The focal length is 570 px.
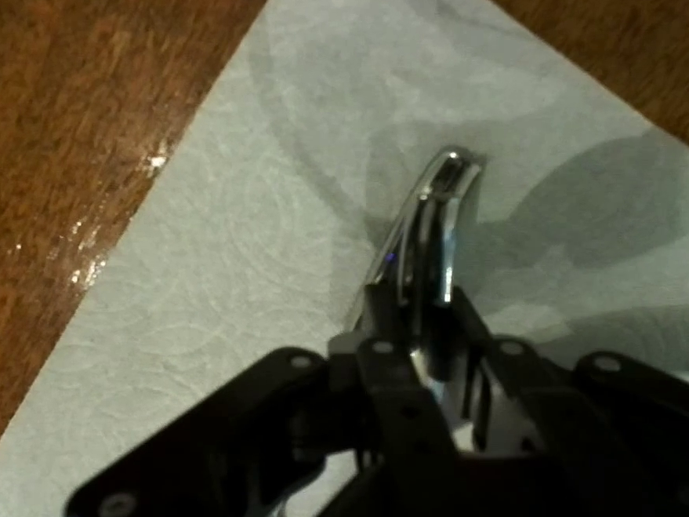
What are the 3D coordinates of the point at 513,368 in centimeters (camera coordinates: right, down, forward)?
(3.5, 2.3, 12.2)

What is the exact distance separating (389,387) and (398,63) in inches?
4.06

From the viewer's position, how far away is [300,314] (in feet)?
0.627

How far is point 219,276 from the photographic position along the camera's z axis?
188 millimetres

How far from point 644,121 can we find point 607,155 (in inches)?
0.55

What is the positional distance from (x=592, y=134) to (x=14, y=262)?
0.188 meters

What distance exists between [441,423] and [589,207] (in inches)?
4.47

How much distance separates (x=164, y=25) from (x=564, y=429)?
0.490 feet

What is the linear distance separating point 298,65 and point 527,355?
0.104 meters

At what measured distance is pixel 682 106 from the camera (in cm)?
17.8

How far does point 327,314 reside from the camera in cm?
19.1

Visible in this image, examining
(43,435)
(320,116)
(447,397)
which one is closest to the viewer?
(447,397)

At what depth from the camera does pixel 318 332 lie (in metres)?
0.193

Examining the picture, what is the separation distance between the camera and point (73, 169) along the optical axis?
17.8 cm

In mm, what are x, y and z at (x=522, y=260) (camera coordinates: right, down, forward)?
(56, 1, 187)

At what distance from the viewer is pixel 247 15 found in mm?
167

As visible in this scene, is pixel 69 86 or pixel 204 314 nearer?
pixel 69 86

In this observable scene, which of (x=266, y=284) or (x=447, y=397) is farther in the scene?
(x=266, y=284)

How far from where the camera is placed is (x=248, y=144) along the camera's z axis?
177mm

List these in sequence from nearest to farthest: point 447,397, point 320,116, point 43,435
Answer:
point 447,397 → point 320,116 → point 43,435

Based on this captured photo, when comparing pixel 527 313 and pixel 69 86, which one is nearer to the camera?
pixel 69 86

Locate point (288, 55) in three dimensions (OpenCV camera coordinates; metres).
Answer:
(-0.017, -0.060, 0.170)

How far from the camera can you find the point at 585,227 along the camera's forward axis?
184 millimetres
